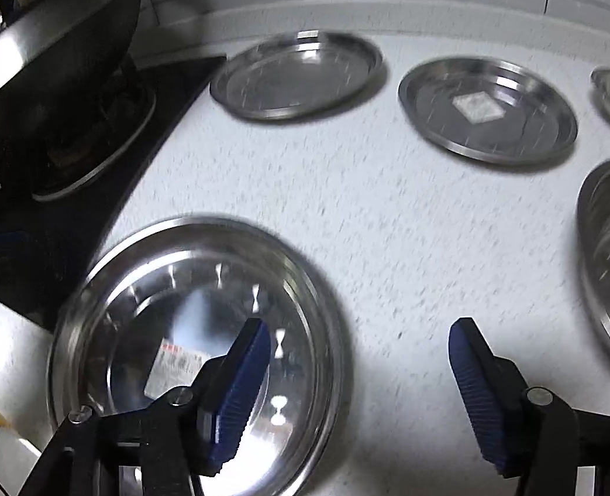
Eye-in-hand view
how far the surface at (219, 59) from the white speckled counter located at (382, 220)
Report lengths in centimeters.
34.5 centimeters.
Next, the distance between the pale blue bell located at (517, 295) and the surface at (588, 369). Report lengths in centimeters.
Not in this picture.
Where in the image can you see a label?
(171, 369)
